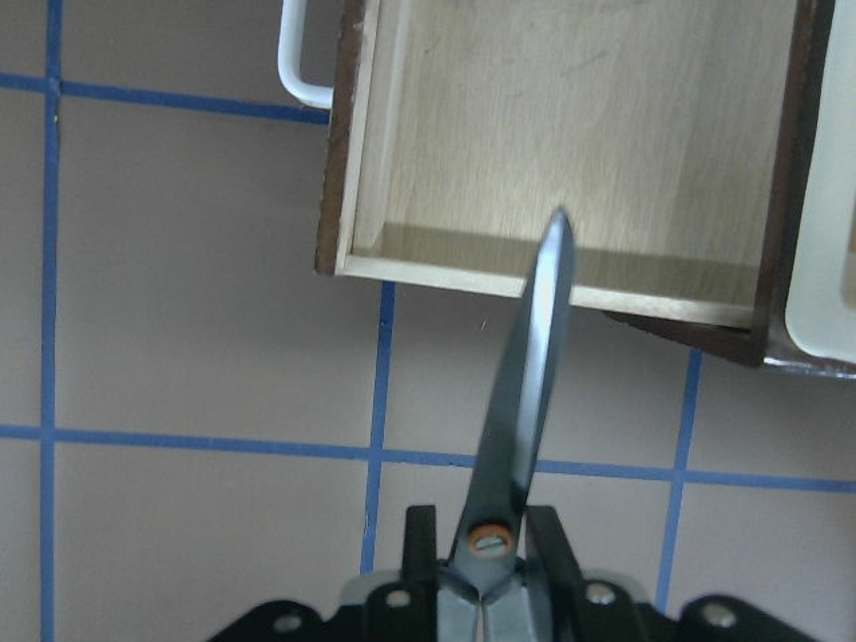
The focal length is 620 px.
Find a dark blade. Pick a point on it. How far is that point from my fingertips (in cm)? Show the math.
Where the fingertips would meet: pixel (479, 545), depth ≈ 16.0 cm
Dark blade: pixel (483, 555), depth ≈ 14.6 cm
Ahead = object depth - fingertip depth = 14.6 - 16.0 = -1.4 cm
Right of the fingertips ≈ 0.0 cm
Down from the fingertips ≈ -0.3 cm
Total distance = √(ahead² + right² + down²) = √((-1.4)² + 0.0² + (-0.3)²) = 1.4 cm
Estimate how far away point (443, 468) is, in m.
0.476
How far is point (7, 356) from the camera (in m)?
0.445
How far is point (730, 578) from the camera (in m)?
0.505
